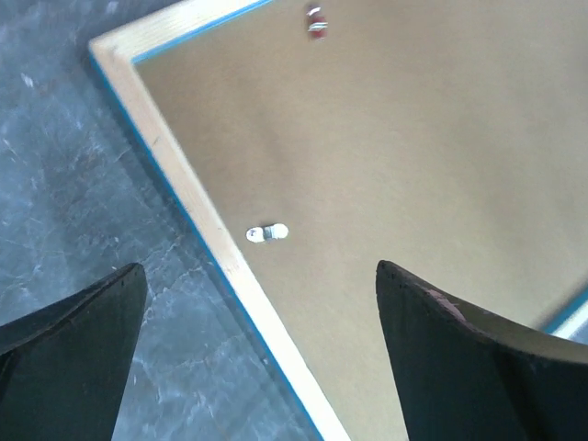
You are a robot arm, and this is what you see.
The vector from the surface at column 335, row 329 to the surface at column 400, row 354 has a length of 13.7cm.
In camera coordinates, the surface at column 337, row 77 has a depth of 24.8cm.
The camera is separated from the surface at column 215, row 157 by 22.1cm.
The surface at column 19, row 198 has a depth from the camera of 19.1cm.
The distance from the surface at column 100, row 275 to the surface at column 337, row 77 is 18.2cm.
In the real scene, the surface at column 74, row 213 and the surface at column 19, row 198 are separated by 2.7cm, point to point.
